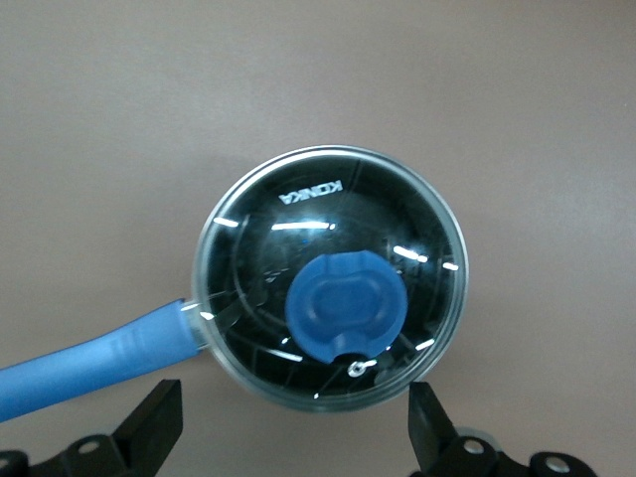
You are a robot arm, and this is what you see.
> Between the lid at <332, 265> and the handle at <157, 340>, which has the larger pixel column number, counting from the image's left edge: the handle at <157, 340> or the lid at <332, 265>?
the lid
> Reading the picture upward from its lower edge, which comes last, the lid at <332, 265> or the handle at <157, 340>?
the lid
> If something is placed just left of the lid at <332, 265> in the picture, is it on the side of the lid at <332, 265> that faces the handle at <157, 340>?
yes
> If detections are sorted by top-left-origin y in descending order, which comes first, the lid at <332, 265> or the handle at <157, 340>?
the handle
